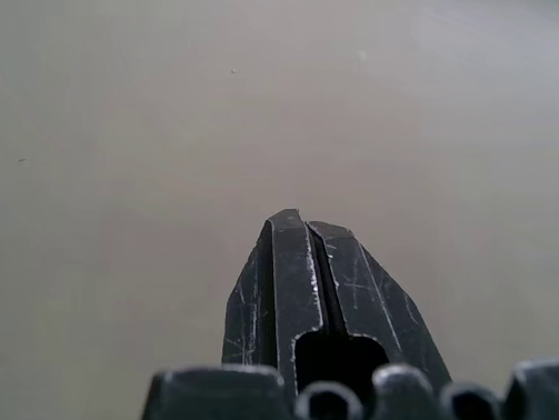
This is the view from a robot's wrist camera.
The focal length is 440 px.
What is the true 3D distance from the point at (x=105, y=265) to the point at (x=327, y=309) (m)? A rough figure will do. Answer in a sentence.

They're about 0.07m apart.

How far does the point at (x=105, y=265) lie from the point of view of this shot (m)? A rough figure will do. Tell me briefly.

Maybe 0.11m.

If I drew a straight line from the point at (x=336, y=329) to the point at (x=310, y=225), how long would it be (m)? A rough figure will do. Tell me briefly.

Roughly 0.03m.

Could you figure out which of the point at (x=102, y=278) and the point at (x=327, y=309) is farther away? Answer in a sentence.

That would be the point at (x=102, y=278).

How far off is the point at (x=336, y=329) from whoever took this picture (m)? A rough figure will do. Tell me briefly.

Looks like 0.06m.

